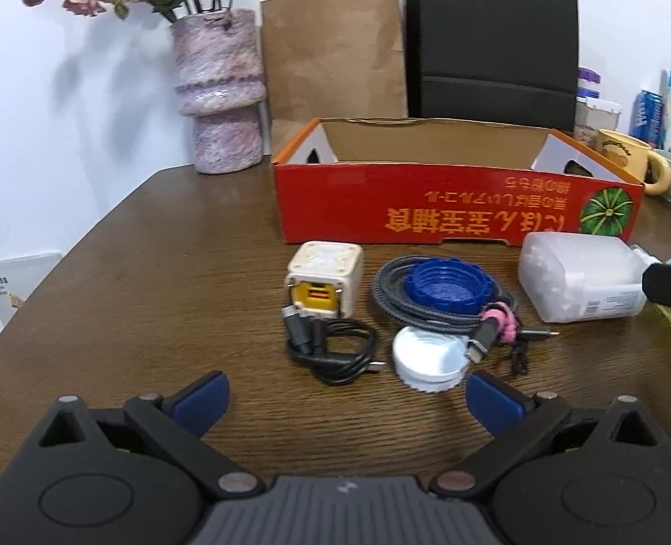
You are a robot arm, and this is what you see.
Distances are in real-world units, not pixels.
Prompt: How far is it from pixel column 133, row 106 over to pixel column 151, row 108?
Response: 4 centimeters

Prompt: distance camera pixel column 151, row 108
Response: 56 centimeters

Prompt: Estimate the camera's range to pixel column 133, row 106.
Response: 56 centimeters

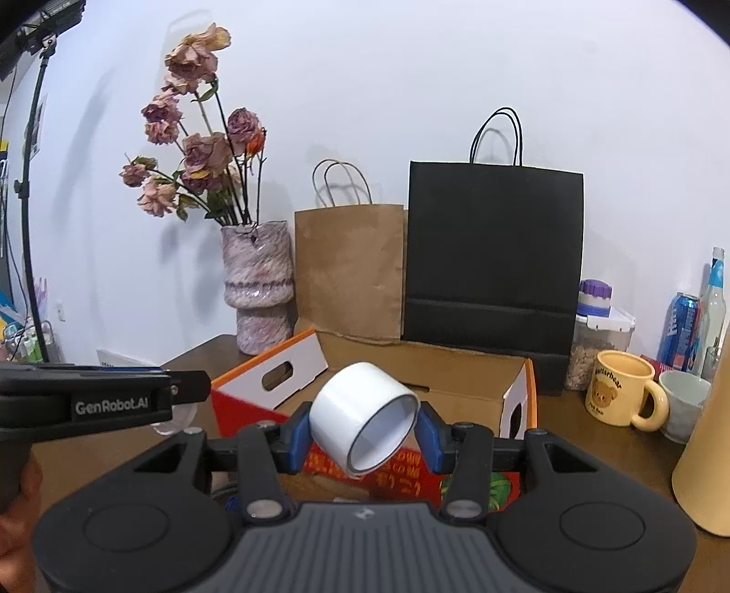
Prompt: How far is it from pixel column 607, row 452 over to pixel column 137, row 445?
Response: 57 centimeters

Prompt: distance camera pixel column 184, row 284
Response: 78 centimeters

Prompt: Estimate the camera's range to pixel column 297, row 356.
Response: 49 centimeters

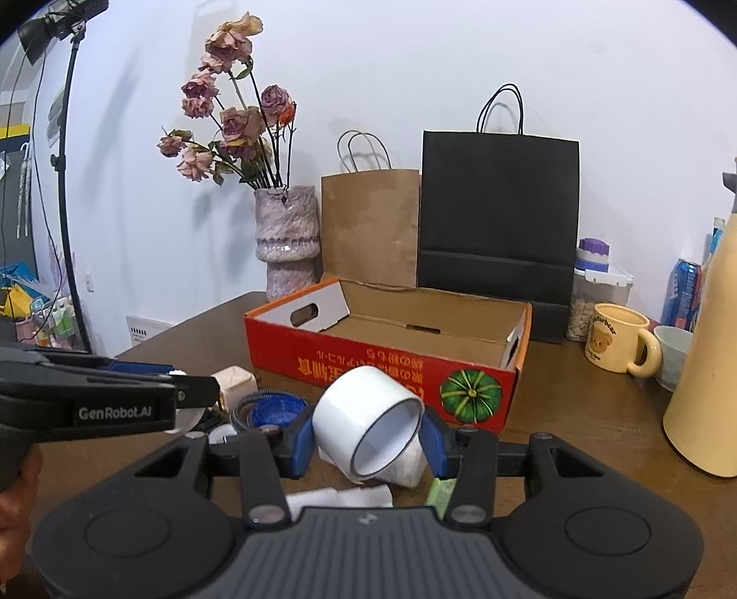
Prompt: How far is it from pixel column 489, row 222 over to pixel column 429, row 235?
Response: 10 centimeters

Prompt: distance camera pixel column 429, row 235
Response: 53 centimeters

Prompt: Estimate the camera's range to pixel column 489, row 222.
Response: 49 centimeters

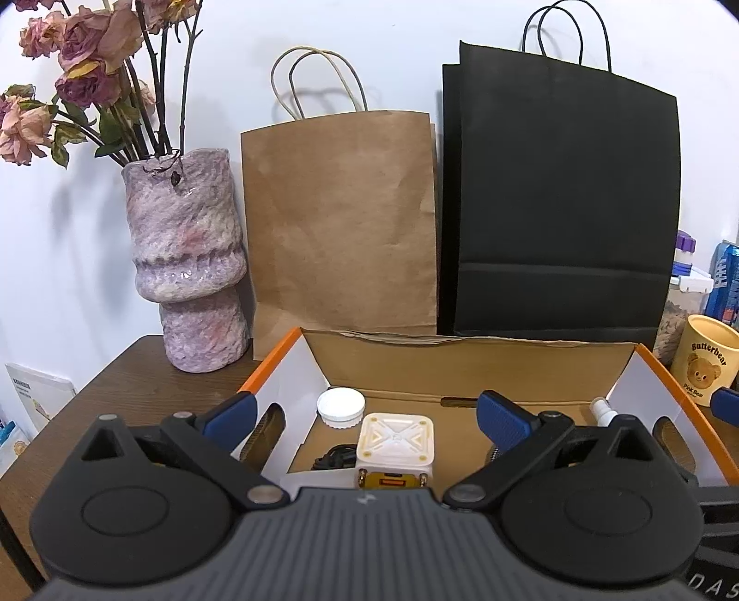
Prompt: How far is it from pixel column 490, row 85 over to pixel column 257, row 213?
Response: 27 centimeters

Prompt: distance camera pixel column 550, row 366
Response: 28 centimeters

Prompt: Estimate the camera's range to pixel column 490, row 85.
Response: 23 centimeters

